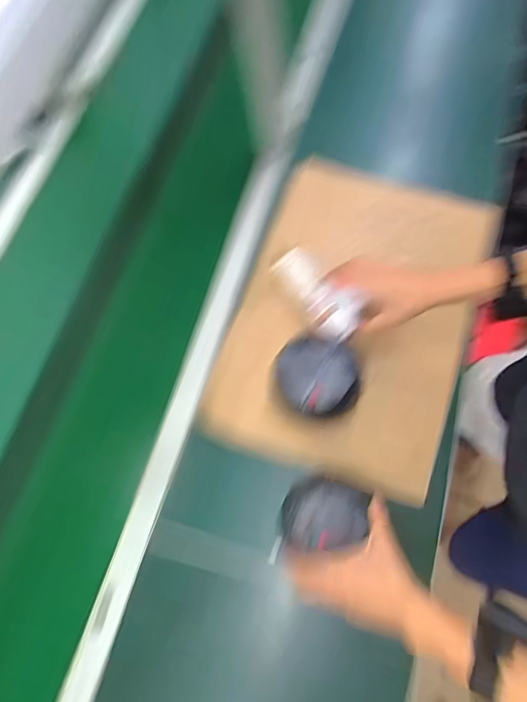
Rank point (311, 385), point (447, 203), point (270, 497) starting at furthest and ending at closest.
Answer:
point (447, 203) > point (270, 497) > point (311, 385)

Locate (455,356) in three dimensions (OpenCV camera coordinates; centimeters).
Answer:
(29.7, 0.9, 64.1)

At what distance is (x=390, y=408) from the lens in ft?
2.243

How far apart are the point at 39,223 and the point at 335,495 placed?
896 mm

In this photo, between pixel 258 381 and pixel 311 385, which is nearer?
pixel 311 385

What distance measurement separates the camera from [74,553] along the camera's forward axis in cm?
116.2

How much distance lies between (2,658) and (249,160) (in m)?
1.124

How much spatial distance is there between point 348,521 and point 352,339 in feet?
0.836

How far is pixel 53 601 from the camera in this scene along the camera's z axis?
43.85 inches

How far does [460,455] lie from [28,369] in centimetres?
106.2

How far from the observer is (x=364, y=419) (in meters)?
0.691

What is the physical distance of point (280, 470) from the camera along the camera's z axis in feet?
2.233

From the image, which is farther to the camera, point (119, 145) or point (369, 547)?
point (119, 145)

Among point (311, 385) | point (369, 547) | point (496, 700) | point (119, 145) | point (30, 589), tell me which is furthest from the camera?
point (30, 589)

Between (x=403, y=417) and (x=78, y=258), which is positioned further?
(x=78, y=258)

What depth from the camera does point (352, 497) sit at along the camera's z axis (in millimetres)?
583

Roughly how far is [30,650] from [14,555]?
202 mm

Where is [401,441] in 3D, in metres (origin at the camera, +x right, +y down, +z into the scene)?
(0.224, 0.145, 0.688)

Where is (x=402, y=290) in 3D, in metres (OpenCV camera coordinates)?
(0.193, -0.084, 0.576)

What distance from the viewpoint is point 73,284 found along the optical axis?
44.60 inches

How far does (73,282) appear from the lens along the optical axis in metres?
1.133

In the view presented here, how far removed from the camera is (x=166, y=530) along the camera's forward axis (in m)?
0.646

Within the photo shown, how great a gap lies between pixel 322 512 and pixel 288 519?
0.045 metres
